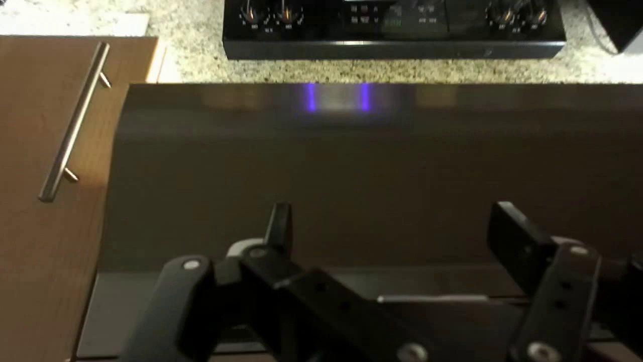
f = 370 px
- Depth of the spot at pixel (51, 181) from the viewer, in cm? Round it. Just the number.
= 36
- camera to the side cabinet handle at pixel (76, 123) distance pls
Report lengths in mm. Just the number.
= 398
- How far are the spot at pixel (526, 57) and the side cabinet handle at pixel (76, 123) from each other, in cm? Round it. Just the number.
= 85
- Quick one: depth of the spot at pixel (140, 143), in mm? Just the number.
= 256
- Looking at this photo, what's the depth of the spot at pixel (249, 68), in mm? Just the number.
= 840
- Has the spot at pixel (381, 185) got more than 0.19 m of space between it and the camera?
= Yes
